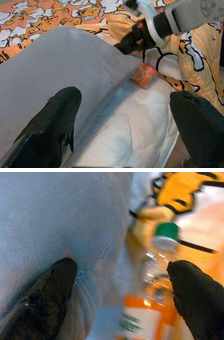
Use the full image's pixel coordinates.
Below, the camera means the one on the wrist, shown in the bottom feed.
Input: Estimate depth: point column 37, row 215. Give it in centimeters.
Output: It's about 7.4cm away.
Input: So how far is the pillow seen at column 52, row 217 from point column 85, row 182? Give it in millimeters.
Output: Close to 32mm.
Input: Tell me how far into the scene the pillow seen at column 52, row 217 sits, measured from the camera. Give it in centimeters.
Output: 7.9cm, roughly.
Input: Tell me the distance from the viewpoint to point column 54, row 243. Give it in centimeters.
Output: I'd estimate 8.2cm.
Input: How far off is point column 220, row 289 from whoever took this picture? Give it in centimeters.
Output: Roughly 6.3cm from the viewpoint.
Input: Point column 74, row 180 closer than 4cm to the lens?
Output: no
